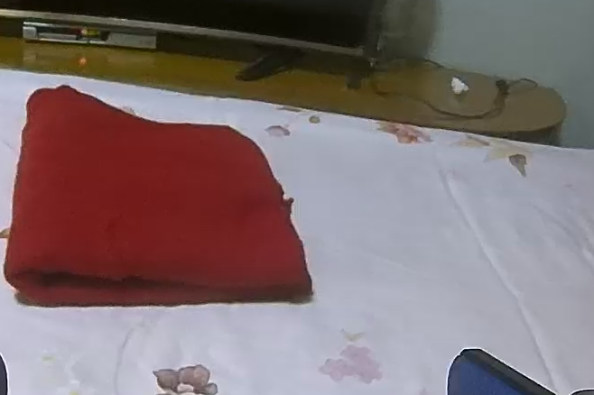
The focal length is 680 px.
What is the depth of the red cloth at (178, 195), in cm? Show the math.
True span ≈ 20.7 cm
Edges: (13, 197), (284, 194)
Span in the image = √((284 − 13)² + (197 − 194)²) = 271 px
Distance = focal length × true span / span in the image = 680 × 20.7 / 271 = 51.9 cm
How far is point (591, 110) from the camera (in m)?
1.51
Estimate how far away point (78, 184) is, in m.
0.49
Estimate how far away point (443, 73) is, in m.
1.40
